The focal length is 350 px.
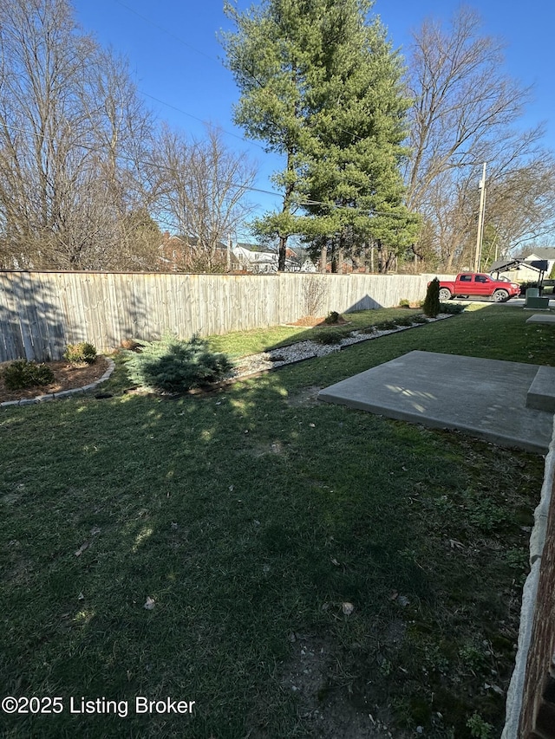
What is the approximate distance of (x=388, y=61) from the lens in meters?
15.6

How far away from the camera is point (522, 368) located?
5352mm

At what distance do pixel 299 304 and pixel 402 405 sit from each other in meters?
9.28

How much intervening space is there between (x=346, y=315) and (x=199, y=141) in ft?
39.1

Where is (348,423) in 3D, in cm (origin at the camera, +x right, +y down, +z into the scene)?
(75, 57, 374)

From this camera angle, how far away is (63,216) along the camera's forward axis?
412 inches

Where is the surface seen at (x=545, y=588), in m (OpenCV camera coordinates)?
(0.88, 0.72, 1.15)

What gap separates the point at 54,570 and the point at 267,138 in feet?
56.9

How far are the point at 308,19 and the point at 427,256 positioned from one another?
75.4 feet

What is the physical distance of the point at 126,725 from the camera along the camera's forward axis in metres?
1.29

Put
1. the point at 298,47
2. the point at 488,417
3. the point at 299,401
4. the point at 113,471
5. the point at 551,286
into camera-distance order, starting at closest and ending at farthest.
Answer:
the point at 113,471 → the point at 488,417 → the point at 299,401 → the point at 298,47 → the point at 551,286

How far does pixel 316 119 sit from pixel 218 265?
25.7 feet

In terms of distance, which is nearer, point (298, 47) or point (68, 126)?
point (68, 126)

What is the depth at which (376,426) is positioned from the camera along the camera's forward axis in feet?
11.9

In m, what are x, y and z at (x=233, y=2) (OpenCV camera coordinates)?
(-1.72, -14.46, 13.79)

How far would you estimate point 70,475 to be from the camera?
2932mm

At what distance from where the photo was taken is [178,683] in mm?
1398

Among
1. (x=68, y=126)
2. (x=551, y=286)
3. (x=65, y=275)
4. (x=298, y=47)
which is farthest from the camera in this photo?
(x=551, y=286)

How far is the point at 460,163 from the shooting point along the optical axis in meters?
26.8

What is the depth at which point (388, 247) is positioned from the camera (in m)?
19.8

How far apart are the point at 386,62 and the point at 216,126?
27.4 ft

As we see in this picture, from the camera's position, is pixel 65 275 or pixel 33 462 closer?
pixel 33 462

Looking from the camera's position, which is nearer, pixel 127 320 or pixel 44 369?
pixel 44 369
